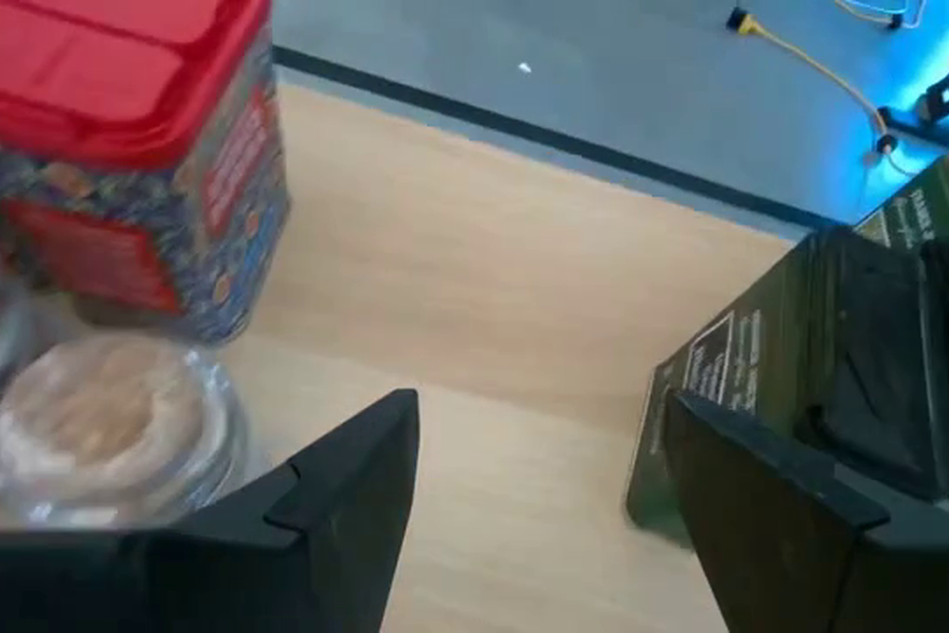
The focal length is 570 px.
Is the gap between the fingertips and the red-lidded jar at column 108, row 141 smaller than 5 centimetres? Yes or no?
no

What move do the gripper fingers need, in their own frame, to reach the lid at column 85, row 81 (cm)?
left 8.3 centimetres, up 5.9 centimetres and forward 1.2 centimetres

